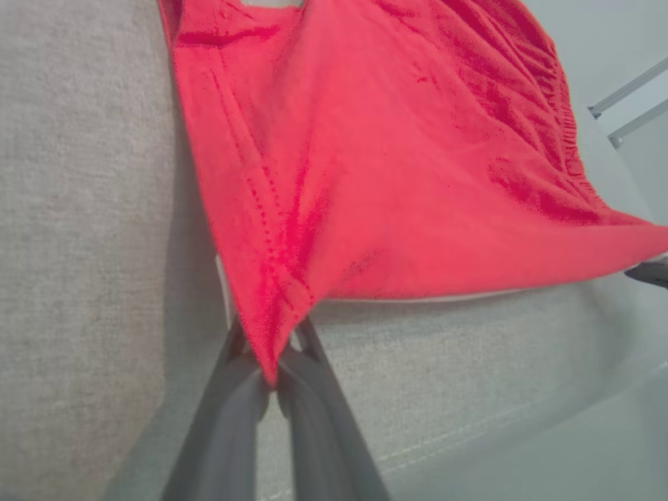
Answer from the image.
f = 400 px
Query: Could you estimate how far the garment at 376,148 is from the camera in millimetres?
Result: about 169 millimetres
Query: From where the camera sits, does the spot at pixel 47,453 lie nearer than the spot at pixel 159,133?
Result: yes
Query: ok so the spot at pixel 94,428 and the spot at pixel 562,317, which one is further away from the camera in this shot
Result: the spot at pixel 562,317
